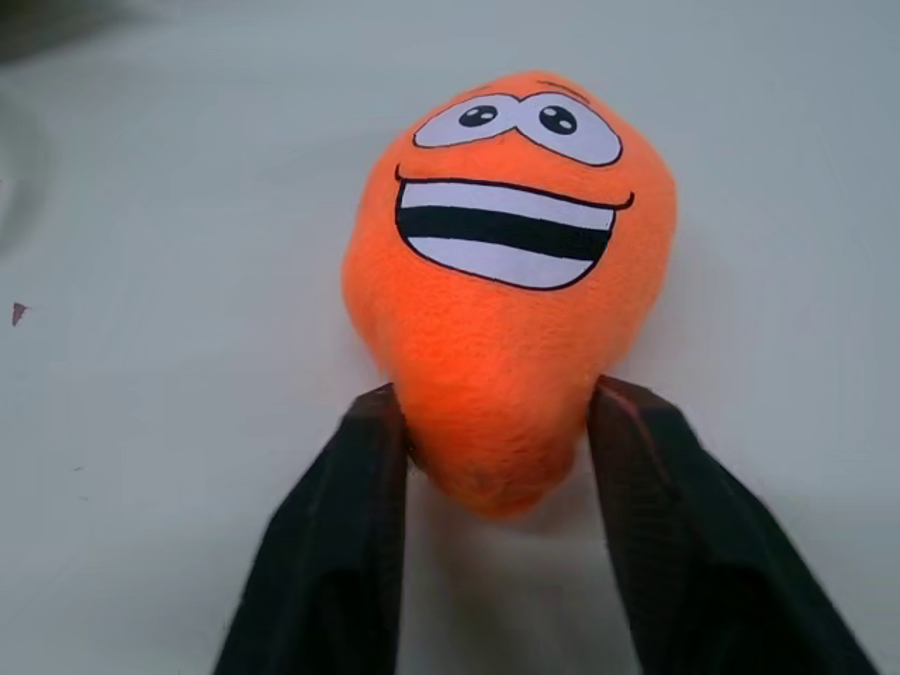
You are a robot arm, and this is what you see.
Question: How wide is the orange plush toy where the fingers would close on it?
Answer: about 5.6 cm

